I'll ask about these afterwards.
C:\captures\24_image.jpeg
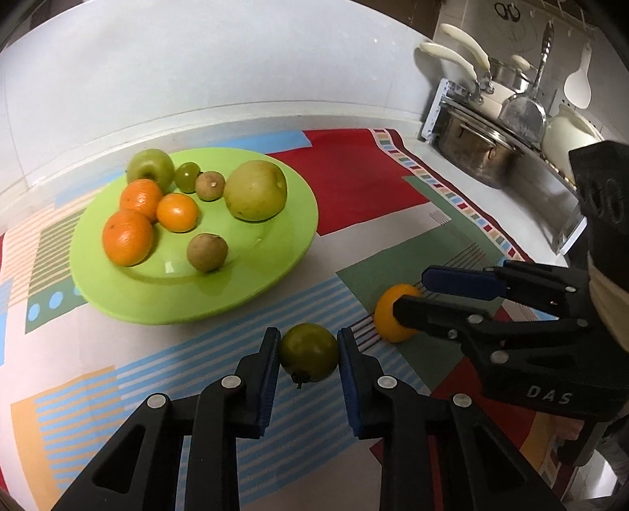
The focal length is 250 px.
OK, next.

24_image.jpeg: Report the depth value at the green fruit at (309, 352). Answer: ~0.101 m.
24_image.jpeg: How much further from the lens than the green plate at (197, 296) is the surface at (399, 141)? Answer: ~0.273 m.
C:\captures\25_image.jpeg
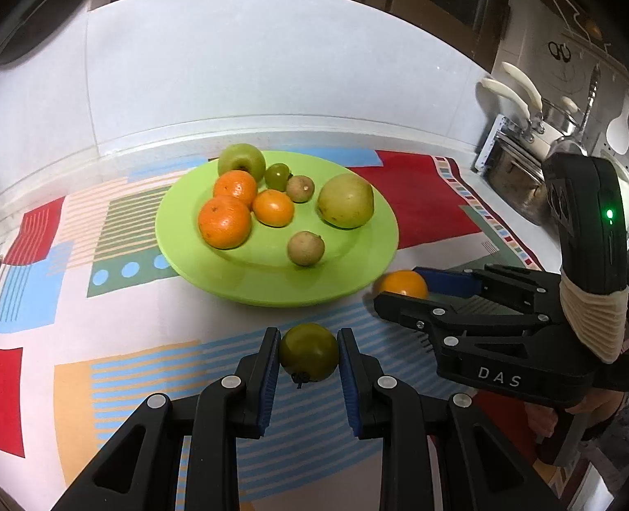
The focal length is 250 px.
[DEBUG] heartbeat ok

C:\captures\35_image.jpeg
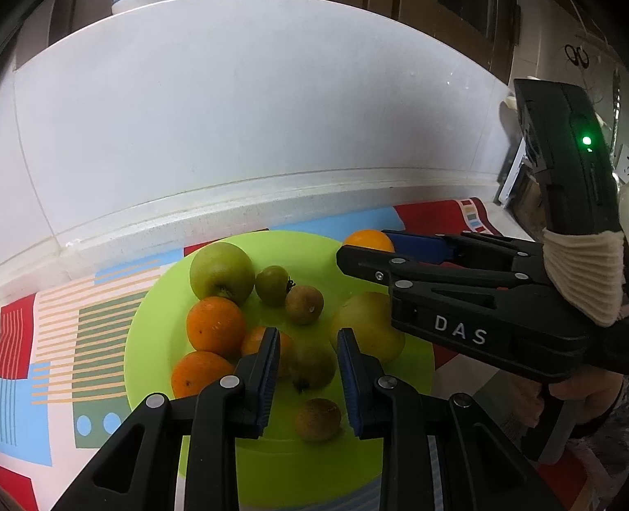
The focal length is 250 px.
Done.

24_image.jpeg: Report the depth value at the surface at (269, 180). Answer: ~0.177 m.
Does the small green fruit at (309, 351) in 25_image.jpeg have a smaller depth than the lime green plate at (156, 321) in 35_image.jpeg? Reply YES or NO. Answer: YES.
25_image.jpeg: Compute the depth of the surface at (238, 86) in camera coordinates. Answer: ~0.243 m.
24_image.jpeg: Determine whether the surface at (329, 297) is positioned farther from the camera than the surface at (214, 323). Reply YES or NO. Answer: YES.
